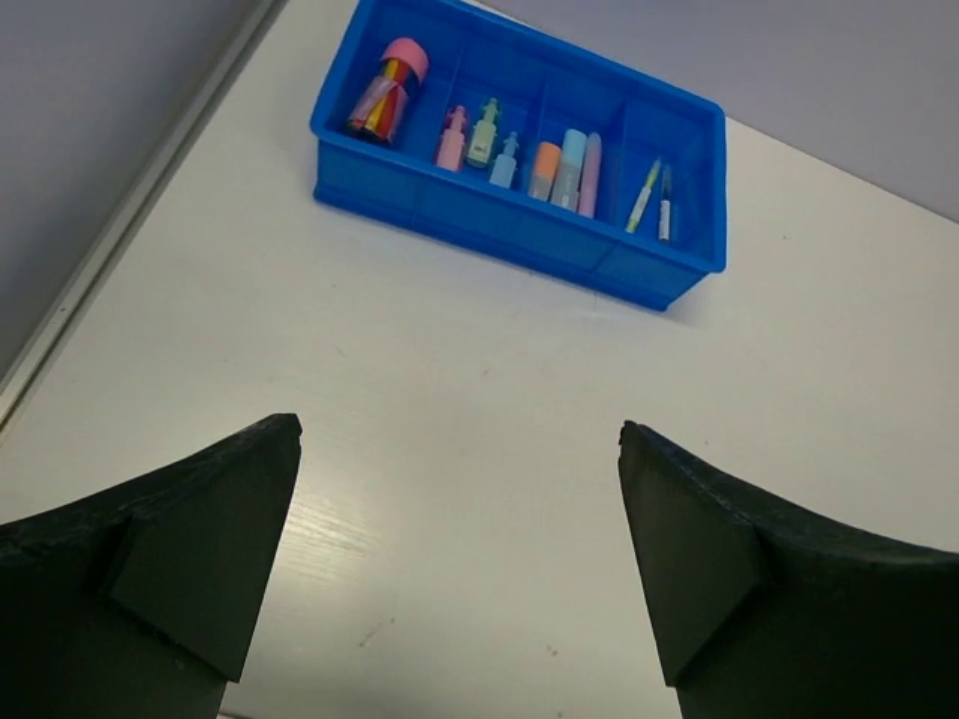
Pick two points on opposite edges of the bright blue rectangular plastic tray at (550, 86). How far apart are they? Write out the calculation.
Physical size: about 34.6 cm
Opposite edges: (326, 81), (725, 210)
Size in pixels = sqrt((725 - 326)^2 + (210 - 81)^2) = 419 px
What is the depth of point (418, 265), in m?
0.498
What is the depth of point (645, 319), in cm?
54.4
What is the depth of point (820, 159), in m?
0.712
